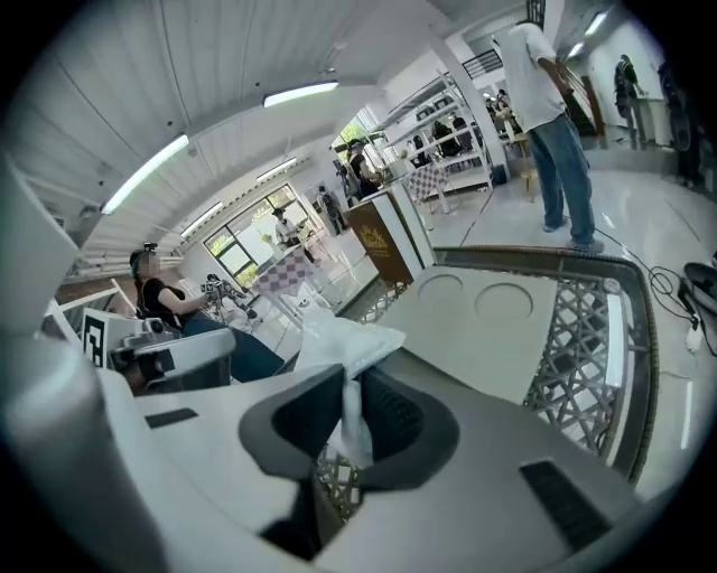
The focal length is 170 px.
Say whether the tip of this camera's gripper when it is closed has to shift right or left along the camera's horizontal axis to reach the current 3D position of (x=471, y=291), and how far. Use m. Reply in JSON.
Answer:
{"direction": "right", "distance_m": 0.187}

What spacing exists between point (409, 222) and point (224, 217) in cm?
599.8

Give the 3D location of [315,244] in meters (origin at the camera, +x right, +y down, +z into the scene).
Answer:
(-1.311, -1.211, 5.159)

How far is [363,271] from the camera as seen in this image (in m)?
2.545

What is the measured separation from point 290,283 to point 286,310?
0.398 m

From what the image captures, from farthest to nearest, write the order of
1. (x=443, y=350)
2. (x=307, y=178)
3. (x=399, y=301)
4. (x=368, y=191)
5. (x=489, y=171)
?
(x=307, y=178)
(x=489, y=171)
(x=368, y=191)
(x=399, y=301)
(x=443, y=350)

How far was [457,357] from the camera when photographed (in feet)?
0.586

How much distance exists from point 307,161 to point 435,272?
6.445 m

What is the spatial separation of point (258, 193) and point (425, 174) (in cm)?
499.8

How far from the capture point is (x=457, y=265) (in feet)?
1.266

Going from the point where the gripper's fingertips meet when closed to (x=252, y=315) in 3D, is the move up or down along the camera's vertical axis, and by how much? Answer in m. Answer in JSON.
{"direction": "down", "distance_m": 0.590}

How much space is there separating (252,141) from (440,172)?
338.5 centimetres

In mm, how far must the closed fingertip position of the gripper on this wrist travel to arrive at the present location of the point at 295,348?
2316

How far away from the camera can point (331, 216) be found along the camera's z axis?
5372 mm

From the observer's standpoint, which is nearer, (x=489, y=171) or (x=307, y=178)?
(x=489, y=171)

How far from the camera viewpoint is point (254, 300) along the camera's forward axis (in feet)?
16.568

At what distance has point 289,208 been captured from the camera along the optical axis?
5093mm

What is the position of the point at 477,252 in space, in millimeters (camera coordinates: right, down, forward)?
(299, -76, 365)

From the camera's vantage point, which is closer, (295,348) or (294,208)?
(295,348)

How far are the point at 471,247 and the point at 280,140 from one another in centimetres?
447.2

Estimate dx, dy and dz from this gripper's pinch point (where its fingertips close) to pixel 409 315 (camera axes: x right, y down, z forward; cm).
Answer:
(9.5, 0.1, 17.0)

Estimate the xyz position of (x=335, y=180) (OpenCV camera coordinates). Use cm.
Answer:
(-76.7, -364.0, 545.8)

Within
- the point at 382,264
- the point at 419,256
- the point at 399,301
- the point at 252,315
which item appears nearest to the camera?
the point at 399,301

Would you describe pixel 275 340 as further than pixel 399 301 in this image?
Yes

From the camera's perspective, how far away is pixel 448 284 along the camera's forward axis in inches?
10.95

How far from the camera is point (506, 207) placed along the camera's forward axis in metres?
1.565

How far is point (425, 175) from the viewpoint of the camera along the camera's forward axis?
74.26 inches
